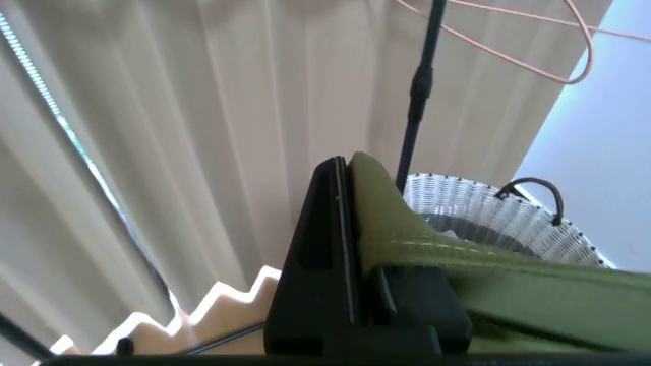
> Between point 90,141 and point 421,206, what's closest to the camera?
Point 90,141
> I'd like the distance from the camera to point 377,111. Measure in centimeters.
83.8 cm
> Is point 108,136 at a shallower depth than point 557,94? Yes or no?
Yes
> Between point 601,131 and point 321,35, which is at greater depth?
Point 601,131
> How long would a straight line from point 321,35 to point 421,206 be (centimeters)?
54.4 cm
